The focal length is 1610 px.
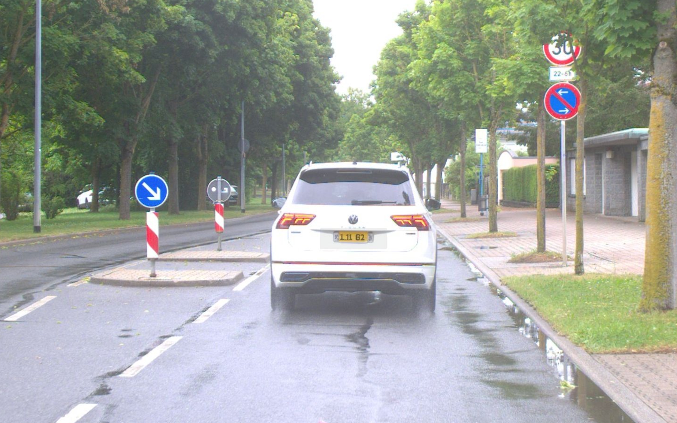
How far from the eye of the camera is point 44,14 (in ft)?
139

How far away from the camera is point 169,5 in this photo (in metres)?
42.4

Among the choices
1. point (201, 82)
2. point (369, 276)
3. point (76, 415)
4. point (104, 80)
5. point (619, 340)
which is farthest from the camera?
point (201, 82)

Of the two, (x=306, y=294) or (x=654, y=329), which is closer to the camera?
(x=654, y=329)

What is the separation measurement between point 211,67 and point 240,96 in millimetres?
10447

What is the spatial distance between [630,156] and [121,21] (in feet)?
60.5

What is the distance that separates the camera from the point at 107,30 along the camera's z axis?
1674 inches

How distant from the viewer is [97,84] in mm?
53235

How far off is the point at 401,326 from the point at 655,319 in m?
2.79

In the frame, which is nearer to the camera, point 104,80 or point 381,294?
point 381,294

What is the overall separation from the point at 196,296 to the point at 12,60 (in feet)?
79.3

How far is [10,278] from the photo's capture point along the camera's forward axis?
856 inches

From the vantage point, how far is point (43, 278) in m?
22.1

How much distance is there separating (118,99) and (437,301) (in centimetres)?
3525

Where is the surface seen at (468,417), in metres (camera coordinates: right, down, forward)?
(0.81, 1.28, 10.09)

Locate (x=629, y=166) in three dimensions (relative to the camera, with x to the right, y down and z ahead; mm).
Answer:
(9368, -1443, 51788)

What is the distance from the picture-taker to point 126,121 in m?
51.2

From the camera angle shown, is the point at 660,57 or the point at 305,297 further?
the point at 305,297

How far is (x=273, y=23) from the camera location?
167ft

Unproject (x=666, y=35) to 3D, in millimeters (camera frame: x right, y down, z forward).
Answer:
(3072, -1637, 15060)

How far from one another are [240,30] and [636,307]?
118 feet

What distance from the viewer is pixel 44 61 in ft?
136

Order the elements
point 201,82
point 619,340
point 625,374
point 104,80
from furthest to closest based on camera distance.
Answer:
1. point 201,82
2. point 104,80
3. point 619,340
4. point 625,374
